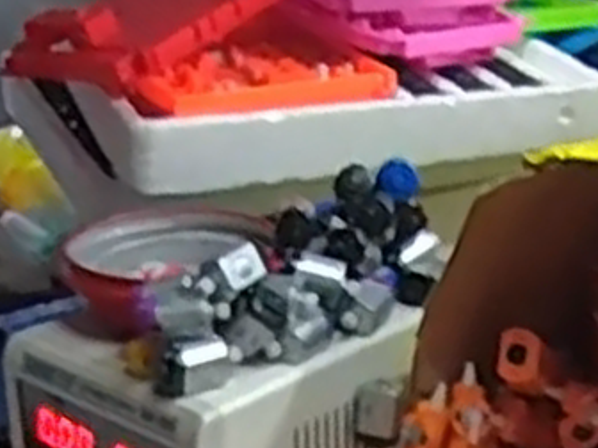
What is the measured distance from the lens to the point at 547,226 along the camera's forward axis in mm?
576

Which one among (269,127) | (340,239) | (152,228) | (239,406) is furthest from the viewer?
(269,127)

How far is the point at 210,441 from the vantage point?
484 mm

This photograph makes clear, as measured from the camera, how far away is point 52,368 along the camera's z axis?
1.769 ft

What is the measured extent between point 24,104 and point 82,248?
0.26 meters

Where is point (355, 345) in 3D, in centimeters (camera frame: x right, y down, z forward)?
(2.3, 5.1, 53.7)

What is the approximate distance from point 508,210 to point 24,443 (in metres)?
0.23

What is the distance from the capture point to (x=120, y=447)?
20.28 inches

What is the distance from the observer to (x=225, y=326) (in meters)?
0.50

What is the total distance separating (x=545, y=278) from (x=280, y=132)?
0.528 feet

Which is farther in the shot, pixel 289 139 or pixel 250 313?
pixel 289 139

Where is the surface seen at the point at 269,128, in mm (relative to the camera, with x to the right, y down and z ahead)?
(-15, -49, 670)

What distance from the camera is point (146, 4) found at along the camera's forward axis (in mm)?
791

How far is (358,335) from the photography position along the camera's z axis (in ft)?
1.78

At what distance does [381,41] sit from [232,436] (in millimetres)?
308

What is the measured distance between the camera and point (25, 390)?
0.56m

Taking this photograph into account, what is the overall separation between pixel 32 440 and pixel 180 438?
105 millimetres

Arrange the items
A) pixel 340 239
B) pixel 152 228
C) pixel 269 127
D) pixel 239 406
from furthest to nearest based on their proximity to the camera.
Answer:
pixel 269 127
pixel 152 228
pixel 340 239
pixel 239 406

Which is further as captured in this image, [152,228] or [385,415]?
[152,228]

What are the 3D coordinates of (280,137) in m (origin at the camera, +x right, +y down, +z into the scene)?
(-0.010, -0.045, 0.676)

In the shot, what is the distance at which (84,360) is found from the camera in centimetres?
54.0

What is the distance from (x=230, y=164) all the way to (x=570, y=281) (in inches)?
7.26

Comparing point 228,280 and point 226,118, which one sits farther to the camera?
point 226,118
